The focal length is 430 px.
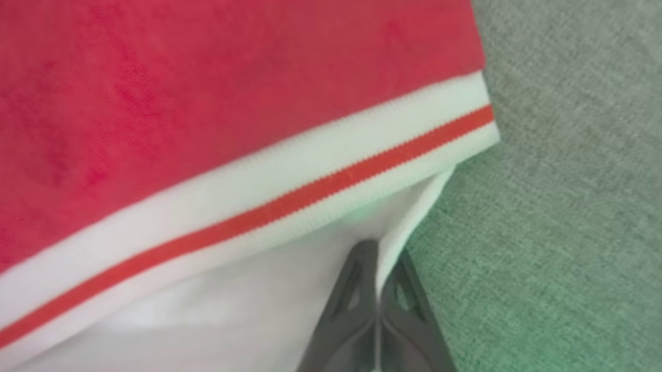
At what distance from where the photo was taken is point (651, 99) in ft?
0.303

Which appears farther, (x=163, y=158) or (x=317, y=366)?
(x=163, y=158)

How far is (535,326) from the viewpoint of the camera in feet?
0.314

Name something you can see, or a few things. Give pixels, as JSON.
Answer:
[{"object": "garment", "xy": [77, 22]}]

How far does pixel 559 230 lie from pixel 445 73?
0.044 meters

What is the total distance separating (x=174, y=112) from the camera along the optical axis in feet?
0.304

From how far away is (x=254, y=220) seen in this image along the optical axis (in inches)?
3.57

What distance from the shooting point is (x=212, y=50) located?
0.093 m

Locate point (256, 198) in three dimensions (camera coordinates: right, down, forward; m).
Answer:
(-0.015, 0.003, 0.091)

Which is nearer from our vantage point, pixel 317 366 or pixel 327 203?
pixel 317 366

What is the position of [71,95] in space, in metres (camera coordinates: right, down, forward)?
(-0.054, -0.019, 0.094)

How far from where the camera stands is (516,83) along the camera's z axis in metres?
0.092

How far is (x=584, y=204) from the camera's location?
0.307 feet

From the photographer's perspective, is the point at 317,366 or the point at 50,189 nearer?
the point at 317,366

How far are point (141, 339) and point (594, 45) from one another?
118 millimetres

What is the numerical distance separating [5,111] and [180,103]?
0.037m

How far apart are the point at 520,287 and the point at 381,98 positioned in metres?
0.053

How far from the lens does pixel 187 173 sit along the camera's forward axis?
0.304 feet
